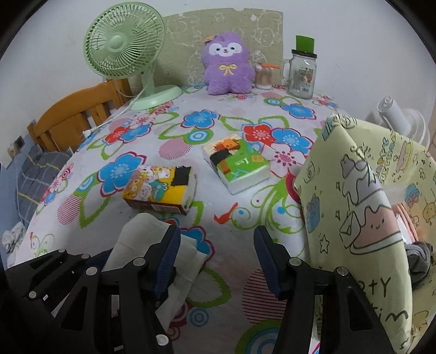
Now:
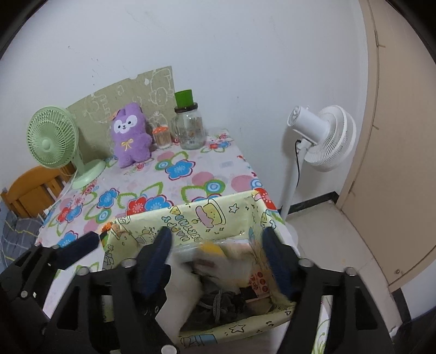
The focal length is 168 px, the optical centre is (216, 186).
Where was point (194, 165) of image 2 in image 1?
[314, 112]
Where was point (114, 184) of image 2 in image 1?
[207, 107]
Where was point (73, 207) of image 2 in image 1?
[135, 126]
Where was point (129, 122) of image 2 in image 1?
[232, 48]
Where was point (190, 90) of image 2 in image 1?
[312, 39]
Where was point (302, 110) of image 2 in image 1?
[394, 102]
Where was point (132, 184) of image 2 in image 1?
[237, 110]
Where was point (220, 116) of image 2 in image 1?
[320, 78]
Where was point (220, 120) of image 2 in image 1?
[319, 82]
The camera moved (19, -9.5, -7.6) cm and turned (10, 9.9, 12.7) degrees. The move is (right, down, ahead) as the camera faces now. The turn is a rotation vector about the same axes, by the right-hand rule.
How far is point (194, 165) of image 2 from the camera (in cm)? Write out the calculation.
Same point in image 1: (314, 112)
Lens distortion: too large to triangulate
Depth by eye ≈ 45.2 cm
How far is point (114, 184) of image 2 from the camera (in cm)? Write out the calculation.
Same point in image 1: (207, 107)
Lens distortion: too large to triangulate
Depth by eye ≈ 43.6 cm
